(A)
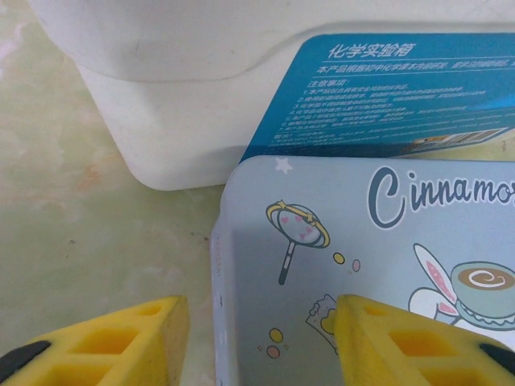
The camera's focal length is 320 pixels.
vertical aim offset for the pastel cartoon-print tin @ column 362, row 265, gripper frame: 0.3 cm up
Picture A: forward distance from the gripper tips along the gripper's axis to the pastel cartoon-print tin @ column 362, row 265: 0.9 cm
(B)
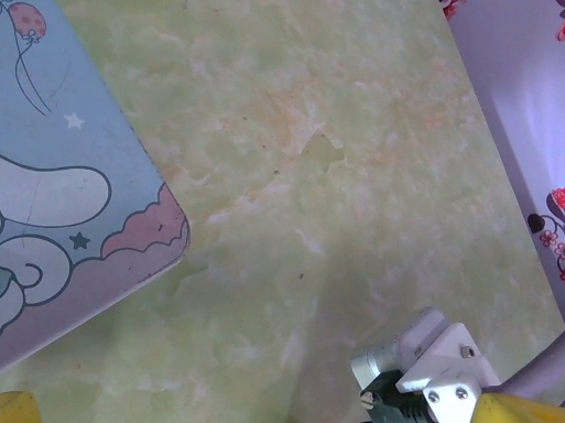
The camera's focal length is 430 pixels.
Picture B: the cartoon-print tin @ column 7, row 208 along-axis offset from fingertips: 4.8 cm
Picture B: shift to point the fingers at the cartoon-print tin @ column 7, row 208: 7.4 cm left, then 2.2 cm up
